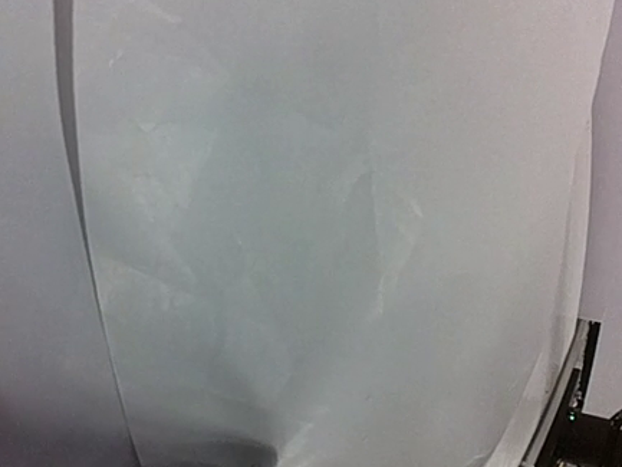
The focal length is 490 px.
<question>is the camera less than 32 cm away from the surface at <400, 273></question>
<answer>yes</answer>
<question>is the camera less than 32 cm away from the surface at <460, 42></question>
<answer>yes</answer>
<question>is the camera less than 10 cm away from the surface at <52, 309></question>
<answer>yes</answer>
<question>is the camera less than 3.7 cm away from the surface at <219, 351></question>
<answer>no</answer>
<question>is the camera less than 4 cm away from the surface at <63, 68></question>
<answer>no</answer>
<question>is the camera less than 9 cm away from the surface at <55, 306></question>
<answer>yes</answer>
